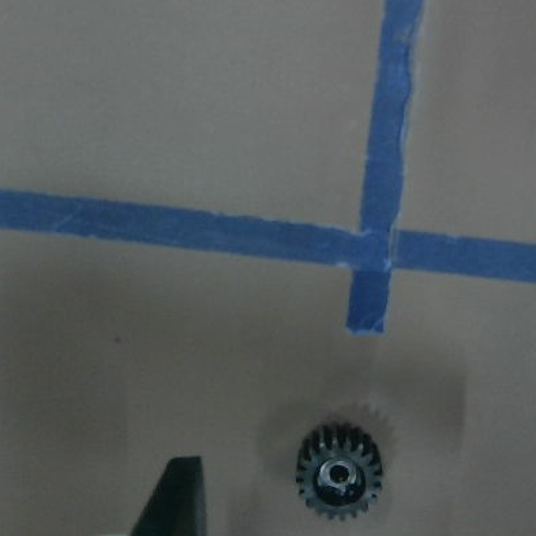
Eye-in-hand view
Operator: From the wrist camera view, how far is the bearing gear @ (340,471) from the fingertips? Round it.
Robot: It's 1 cm.
